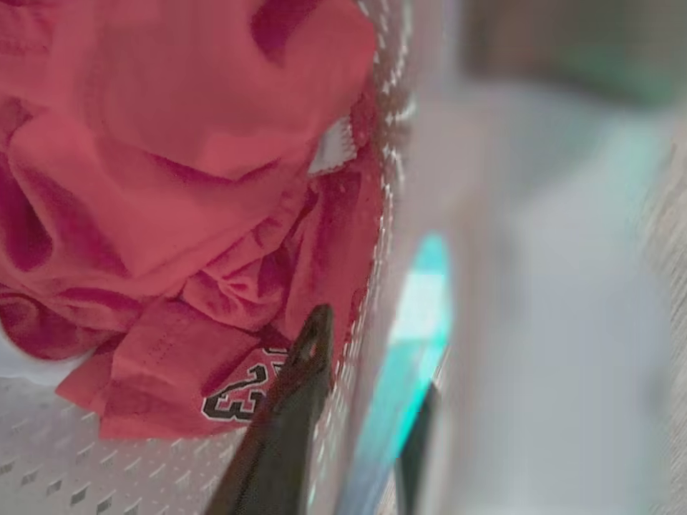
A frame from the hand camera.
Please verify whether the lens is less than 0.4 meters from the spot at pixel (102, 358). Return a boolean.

true

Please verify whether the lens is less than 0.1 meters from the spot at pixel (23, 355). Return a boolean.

false

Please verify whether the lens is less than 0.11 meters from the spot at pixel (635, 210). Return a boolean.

false

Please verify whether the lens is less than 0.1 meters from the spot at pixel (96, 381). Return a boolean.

false

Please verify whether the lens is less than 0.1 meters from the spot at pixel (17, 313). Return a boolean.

false

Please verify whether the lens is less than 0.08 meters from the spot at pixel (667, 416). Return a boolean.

false

